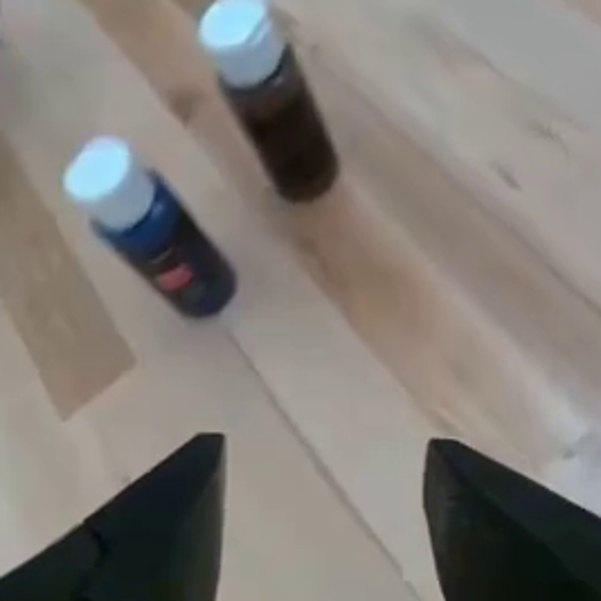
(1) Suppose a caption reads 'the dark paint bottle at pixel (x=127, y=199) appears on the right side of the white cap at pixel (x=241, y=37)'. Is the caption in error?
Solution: yes
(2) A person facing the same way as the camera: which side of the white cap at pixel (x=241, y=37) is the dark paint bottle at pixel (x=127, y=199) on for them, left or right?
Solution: left
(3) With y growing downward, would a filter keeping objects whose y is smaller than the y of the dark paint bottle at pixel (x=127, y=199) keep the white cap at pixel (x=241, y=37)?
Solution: yes
